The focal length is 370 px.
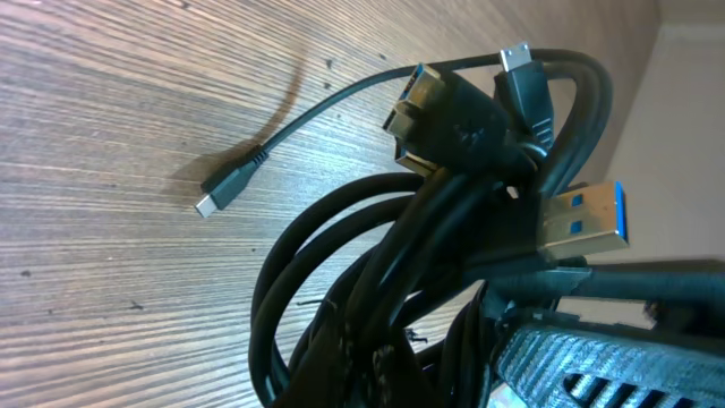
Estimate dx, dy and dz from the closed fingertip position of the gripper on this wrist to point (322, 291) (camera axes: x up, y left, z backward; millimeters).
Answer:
(-36, 32, -200)

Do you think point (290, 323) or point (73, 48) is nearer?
point (73, 48)

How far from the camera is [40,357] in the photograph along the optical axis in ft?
0.580

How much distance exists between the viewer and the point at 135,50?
0.166 metres

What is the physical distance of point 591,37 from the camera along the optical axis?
516 millimetres

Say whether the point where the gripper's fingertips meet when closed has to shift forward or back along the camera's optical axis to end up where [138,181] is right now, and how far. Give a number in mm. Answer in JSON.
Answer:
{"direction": "forward", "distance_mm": 88}

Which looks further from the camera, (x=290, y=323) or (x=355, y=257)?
(x=355, y=257)

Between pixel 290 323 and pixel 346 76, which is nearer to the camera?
pixel 346 76

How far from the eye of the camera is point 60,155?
0.159 metres

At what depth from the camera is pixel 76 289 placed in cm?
17.8

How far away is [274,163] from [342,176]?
59 millimetres

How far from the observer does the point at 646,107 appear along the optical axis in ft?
2.433

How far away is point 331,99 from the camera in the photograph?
24.6 cm

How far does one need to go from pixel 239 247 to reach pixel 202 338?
63 millimetres

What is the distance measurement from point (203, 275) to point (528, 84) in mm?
201

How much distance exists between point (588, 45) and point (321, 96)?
46.8 centimetres

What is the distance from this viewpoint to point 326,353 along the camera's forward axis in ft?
0.237

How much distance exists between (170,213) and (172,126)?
0.047 meters

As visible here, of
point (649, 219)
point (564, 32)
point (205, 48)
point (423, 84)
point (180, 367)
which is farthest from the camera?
point (649, 219)

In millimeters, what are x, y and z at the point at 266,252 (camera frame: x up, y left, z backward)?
(-32, 65, -248)

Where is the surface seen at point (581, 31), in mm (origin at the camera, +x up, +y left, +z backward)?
(232, -292, -486)

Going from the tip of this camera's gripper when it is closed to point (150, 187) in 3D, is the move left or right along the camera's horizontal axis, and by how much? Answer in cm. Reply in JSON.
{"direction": "left", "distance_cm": 10.8}

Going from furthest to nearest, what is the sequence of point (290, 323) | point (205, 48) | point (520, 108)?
point (290, 323) > point (205, 48) > point (520, 108)

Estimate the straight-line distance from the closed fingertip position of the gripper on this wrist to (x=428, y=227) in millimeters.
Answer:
33

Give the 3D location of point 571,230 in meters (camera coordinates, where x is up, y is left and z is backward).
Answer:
(-0.006, -0.052, -0.091)

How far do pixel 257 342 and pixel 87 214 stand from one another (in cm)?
12.3

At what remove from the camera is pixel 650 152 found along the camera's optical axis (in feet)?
2.397
